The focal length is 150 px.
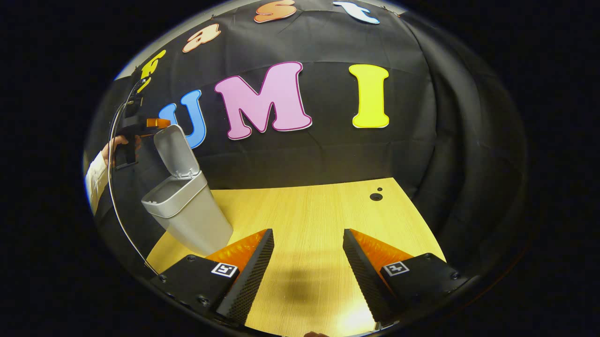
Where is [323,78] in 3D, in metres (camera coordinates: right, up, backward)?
(0.081, 0.399, -0.454)

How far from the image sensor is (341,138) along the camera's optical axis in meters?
0.59

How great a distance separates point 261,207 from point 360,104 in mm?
638

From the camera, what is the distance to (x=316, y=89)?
0.48m

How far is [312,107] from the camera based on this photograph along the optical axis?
20.57 inches

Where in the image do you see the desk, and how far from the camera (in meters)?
[318,224], 0.504 meters

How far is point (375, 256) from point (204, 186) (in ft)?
1.56

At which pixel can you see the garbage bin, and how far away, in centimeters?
[185, 210], 31.2 centimeters

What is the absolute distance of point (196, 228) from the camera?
33.6cm

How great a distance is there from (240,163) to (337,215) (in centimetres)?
50.6

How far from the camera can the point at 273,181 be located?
733mm

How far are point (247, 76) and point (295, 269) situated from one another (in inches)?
29.92

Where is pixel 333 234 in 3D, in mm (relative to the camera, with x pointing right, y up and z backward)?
(102, -227, -450)

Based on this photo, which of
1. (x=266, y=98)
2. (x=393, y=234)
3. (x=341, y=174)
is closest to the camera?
(x=393, y=234)

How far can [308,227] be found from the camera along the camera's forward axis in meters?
0.50

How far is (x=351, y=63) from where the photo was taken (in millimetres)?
409

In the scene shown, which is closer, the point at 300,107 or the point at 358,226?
the point at 358,226

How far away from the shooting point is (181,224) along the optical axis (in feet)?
0.96

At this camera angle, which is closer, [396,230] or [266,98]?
[396,230]

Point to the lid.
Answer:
(176,150)
